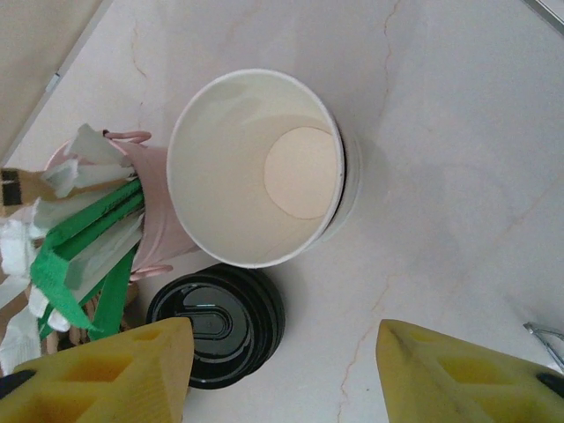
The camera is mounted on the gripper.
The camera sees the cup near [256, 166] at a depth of 0.239 meters.
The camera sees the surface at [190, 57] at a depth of 0.313 meters.
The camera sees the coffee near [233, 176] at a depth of 0.214 meters.
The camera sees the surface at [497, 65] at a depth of 0.228 meters.
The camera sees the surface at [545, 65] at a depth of 0.218 meters.
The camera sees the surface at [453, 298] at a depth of 0.249 meters.
